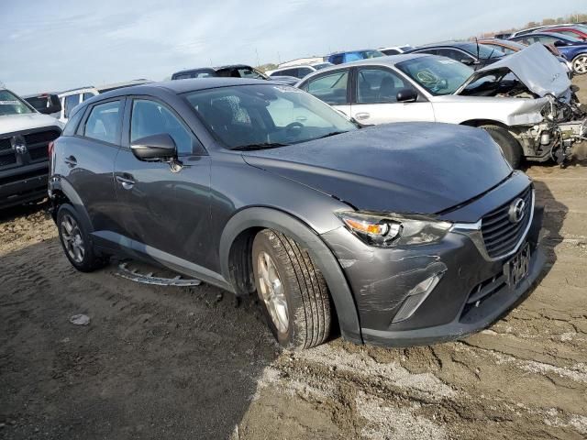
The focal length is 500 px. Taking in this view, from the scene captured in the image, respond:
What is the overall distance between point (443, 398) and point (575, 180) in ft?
13.7

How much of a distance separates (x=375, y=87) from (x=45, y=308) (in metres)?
4.85

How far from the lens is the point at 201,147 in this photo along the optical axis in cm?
330

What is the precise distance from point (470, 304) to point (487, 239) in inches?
13.7

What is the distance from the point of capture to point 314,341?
2875 mm

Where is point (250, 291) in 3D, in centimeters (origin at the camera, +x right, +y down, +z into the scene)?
(-28, 47, 328)

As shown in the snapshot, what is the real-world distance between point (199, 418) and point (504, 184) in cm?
216

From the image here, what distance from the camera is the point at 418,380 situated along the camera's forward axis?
2.66 meters

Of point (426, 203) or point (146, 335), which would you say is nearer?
point (426, 203)

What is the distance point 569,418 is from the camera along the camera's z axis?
2.23 metres

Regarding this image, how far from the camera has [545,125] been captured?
573 cm

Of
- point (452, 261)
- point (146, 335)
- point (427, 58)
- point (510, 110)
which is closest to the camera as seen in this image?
point (452, 261)

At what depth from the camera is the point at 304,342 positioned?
9.40ft

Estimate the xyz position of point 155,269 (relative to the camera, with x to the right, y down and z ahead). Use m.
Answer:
(-1.33, 0.48, 4.79)

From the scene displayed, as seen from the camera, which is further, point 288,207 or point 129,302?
point 129,302

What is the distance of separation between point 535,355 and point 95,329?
10.0ft

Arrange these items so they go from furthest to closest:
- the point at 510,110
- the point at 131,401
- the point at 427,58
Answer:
the point at 427,58 → the point at 510,110 → the point at 131,401

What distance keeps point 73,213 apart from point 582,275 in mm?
4363

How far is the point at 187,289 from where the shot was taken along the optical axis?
425 centimetres

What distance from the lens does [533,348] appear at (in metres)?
2.76

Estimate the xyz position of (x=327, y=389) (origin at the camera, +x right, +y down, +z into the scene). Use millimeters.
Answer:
(188, 926, 2717)

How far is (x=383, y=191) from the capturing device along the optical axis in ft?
8.30

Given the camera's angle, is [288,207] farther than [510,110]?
No
